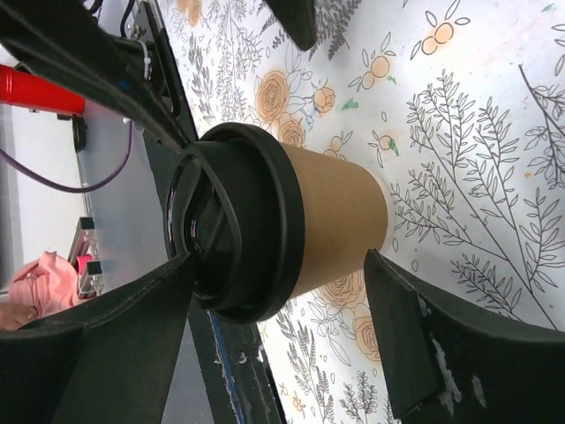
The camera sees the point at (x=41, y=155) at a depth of 2.200 m.
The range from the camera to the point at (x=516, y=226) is 0.147 m.
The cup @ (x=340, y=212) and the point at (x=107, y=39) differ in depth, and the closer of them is the point at (x=107, y=39).
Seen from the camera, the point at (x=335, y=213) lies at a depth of 0.150 m.
